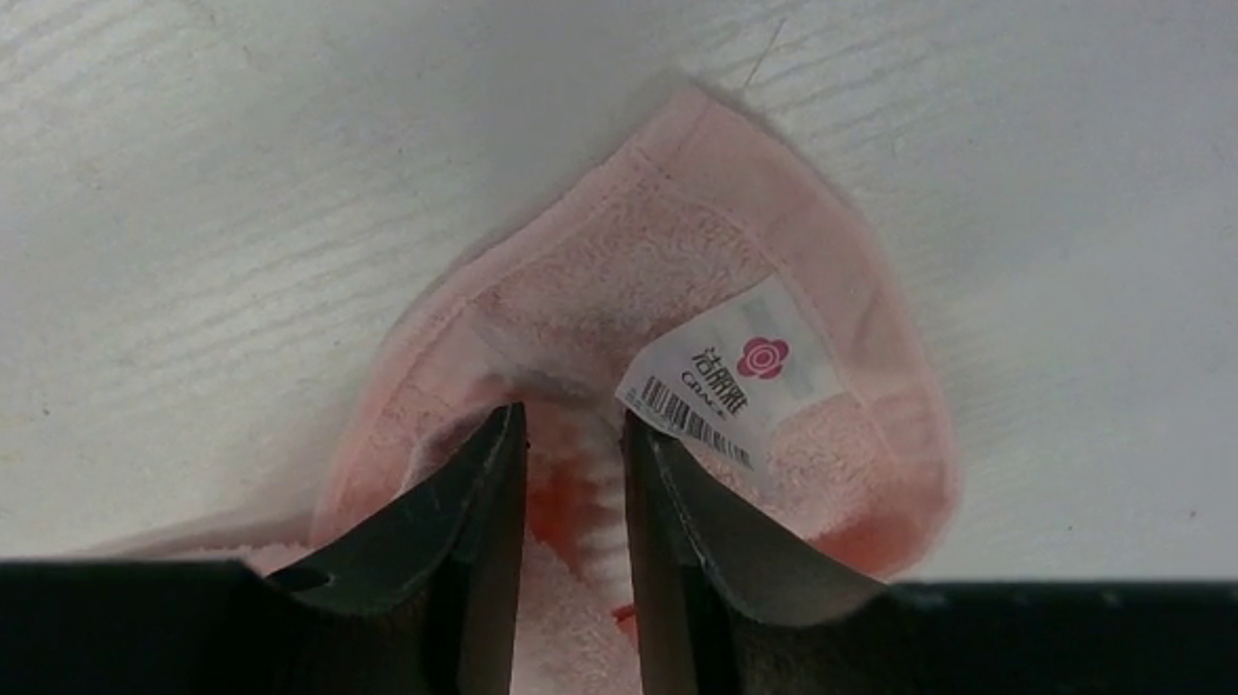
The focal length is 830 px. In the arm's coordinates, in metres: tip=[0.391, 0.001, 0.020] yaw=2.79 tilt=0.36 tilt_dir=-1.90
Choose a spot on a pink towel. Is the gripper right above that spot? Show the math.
Pink towel: pixel (697, 287)
Where the gripper would land: (574, 405)
Error right in the image ≈ 0.021 m
Error up in the image ≈ 0.025 m
Image right, in the arm's axes = (cos(yaw), sin(yaw)) = (cos(2.79), sin(2.79)) = (-0.939, 0.344)
Image up, in the arm's axes = (-sin(yaw), cos(yaw)) = (-0.344, -0.939)
Move = error right · image right + error up · image up = 0.021 · (-0.939, 0.344) + 0.025 · (-0.344, -0.939) = (-0.028, -0.016) m
New position = tip + move = (0.391, 0.001) + (-0.028, -0.016) = (0.363, -0.015) m
Length of the move = √((-0.028)² + (-0.016)²) = 0.032 m
Lined up (within 0.02 m)? 0.032 ≥ 0.02, so no
